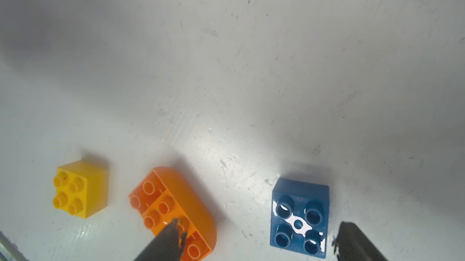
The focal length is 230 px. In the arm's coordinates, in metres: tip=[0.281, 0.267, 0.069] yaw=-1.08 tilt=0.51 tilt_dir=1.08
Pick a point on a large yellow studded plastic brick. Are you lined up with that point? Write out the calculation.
Large yellow studded plastic brick: pixel (82, 177)
Where the gripper would land: (270, 183)
Offset right in the picture ≈ -0.138 m
Offset up in the picture ≈ -0.008 m (measured in the arm's xy plane; from this camera angle, the point appears above the landing spot)
Picture right, in the arm's axes = (cos(yaw), sin(yaw)) = (cos(-1.08), sin(-1.08)) = (0.471, -0.882)
Picture up, in the arm's axes = (-sin(yaw), cos(yaw)) = (0.882, 0.471)
Move = offset right × picture right + offset up × picture up = -0.138 × (0.471, -0.882) + (-0.008) × (0.882, 0.471) = (-0.072, 0.118) m
Goal = tip + move = (0.281, 0.267) + (-0.072, 0.118) = (0.209, 0.385) m
Distance to move = √((-0.072)² + 0.118²) = 0.138 m
Lined up (within 0.02 m)? 0.138 ≥ 0.02, so no
